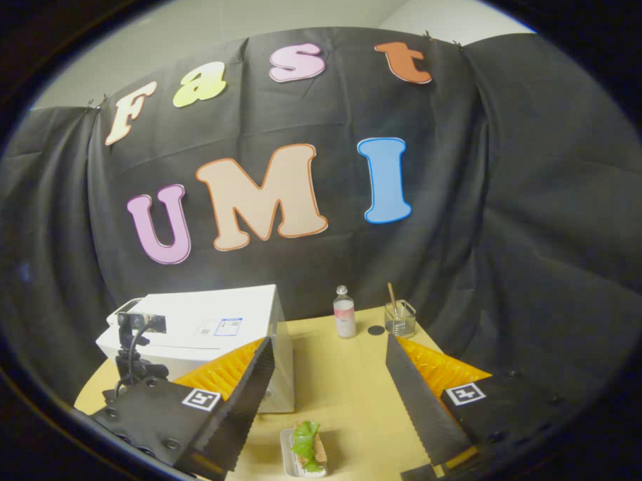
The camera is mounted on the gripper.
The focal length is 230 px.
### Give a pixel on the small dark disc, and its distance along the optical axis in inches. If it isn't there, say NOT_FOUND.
(375, 330), 26.0 inches

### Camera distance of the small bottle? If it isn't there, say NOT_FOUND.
about 24.7 inches

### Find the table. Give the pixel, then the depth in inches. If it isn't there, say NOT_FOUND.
(355, 389), 16.9 inches

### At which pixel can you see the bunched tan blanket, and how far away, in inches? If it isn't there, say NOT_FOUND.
NOT_FOUND

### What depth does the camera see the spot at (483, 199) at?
about 26.7 inches

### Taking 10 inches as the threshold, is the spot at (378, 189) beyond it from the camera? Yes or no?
yes

